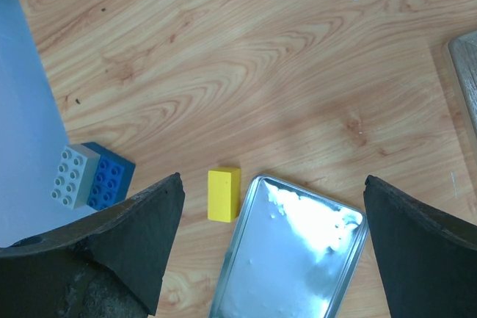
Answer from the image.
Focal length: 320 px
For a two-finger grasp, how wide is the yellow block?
approximately 3.1 cm
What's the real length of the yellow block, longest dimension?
approximately 5.4 cm
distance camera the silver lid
approximately 31.8 cm
